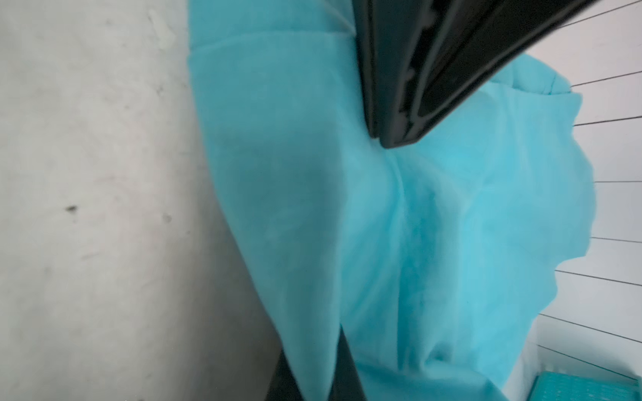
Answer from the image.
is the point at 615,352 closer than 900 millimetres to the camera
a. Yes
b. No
a
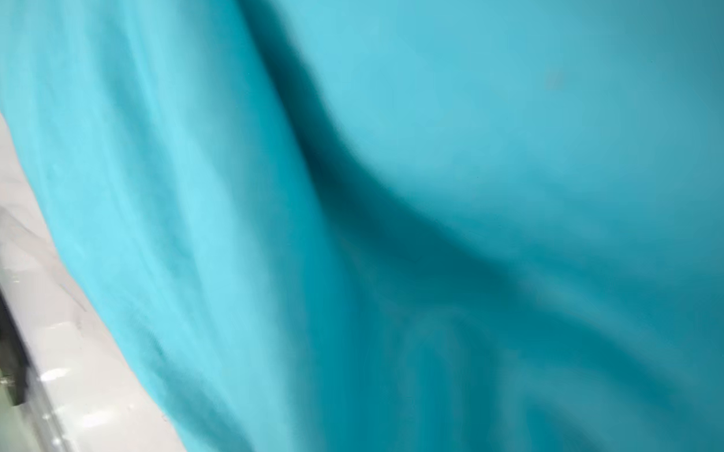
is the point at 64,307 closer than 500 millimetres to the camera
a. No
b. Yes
b
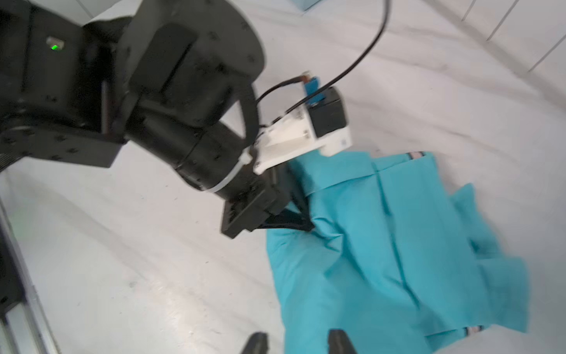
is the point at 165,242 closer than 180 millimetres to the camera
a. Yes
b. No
b
